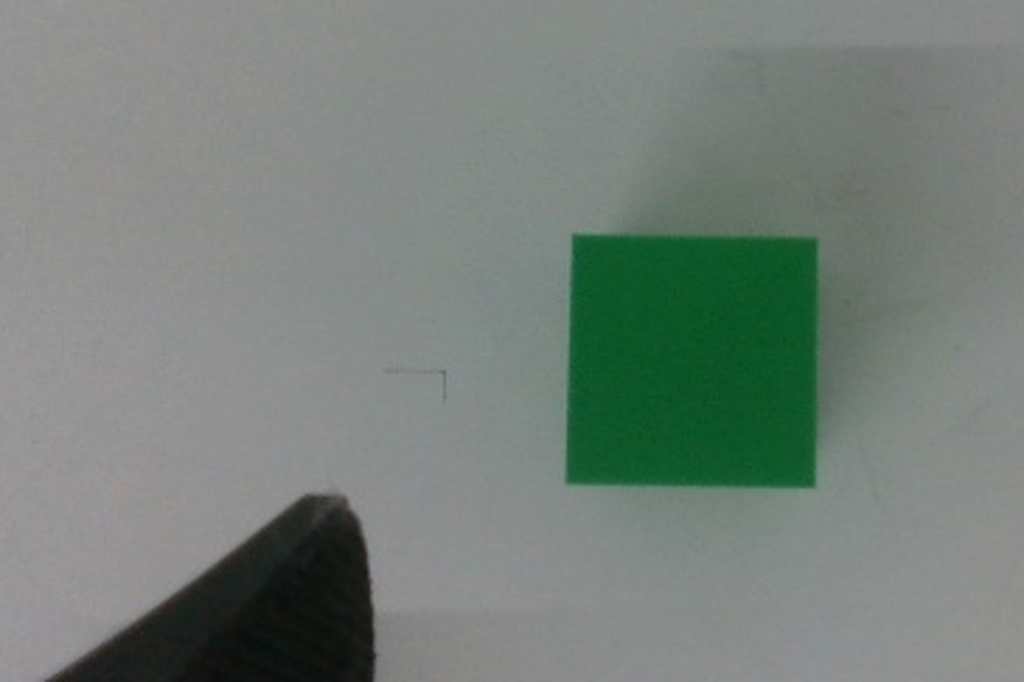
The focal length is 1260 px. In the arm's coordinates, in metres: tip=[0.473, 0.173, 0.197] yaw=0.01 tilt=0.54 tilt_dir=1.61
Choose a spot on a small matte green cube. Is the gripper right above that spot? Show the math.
Small matte green cube: at (694, 399)
Spot straight below the gripper: (720, 541)
Error right in the picture ~ -0.005 m
Error up in the picture ~ 0.028 m
Picture right, in the arm's axes = (cos(yaw), sin(yaw)) = (cos(0.01), sin(0.01)) = (1.000, 0.010)
Picture up, in the arm's axes = (-sin(yaw), cos(yaw)) = (-0.010, 1.000)
Move = error right * picture right + error up * picture up = -0.005 * (1.000, 0.010) + 0.028 * (-0.010, 1.000) = (-0.005, 0.028) m
Target = tip + move = (0.473, 0.173) + (-0.005, 0.028) = (0.468, 0.201) m
Length of the move = sqrt((-0.005)**2 + 0.028**2) = 0.028 m
Lined up (within 0.02 m)? 0.028 >= 0.02, so no
